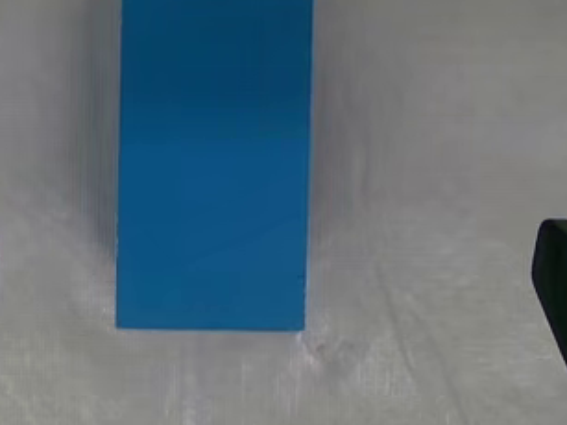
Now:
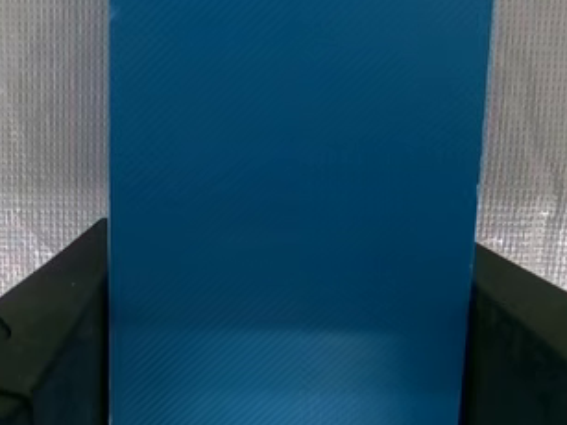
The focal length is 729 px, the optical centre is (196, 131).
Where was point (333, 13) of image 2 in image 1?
[218, 29]
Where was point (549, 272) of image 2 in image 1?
[370, 204]
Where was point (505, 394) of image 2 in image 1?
on the gripper
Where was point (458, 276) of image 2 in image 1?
on the gripper
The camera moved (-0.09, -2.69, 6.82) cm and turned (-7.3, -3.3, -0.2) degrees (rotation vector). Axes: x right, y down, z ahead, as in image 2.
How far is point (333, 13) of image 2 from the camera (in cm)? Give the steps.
Same point in image 1: (218, 29)
Lens distortion: small
Corrected for the turn = (218, 29) rotated by (7.3, 3.3, 0.2) degrees = (262, -68)
Shift in y = -68 - 13 = -81 px
Pixels from centre = -68 - 131 = -199 px
Depth = (focal length · move down - pixels from centre · move ahead) / shift = (729 · (-2.69) - (-199) · 6.82) / (-81) = (-1961.01 - (-1357.18)) / (-81) = -603.83 / (-81) = 7.5 cm
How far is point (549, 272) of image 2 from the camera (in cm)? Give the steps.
Same point in image 1: (370, 204)
Lens distortion: small
Corrected for the turn = (370, 204) rotated by (7.3, 3.3, 0.2) degrees = (414, 112)
Shift in y = 112 - 272 = -160 px
Pixels from centre = 112 - 131 = -19 px
Depth = (focal length · move down - pixels from centre · move ahead) / shift = (729 · (-2.69) - (-19) · 6.82) / (-160) = (-1961.01 - (-129.58)) / (-160) = -1831.43 / (-160) = 11.4 cm
